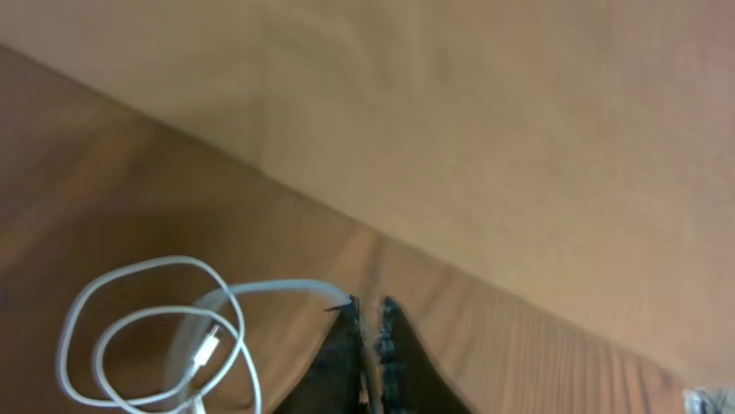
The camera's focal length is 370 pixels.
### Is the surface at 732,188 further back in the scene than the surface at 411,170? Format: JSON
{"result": false}

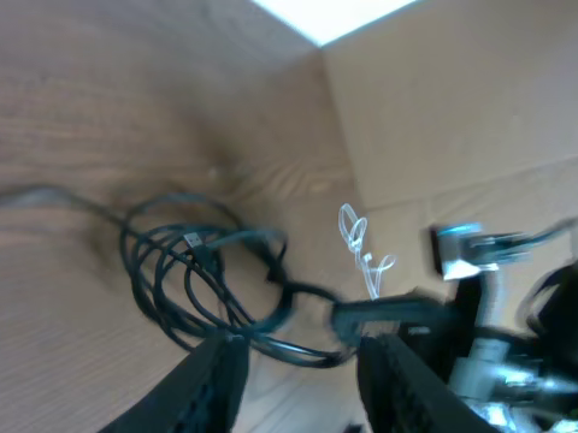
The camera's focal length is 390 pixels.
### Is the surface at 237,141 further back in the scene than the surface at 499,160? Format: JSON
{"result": false}

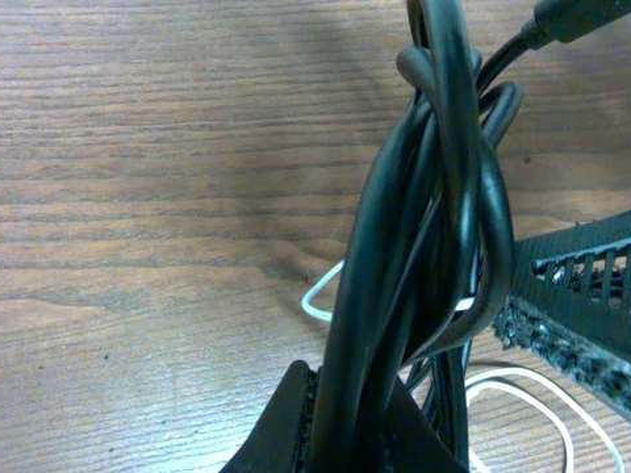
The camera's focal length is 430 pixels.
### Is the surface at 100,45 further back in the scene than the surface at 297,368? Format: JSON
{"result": true}

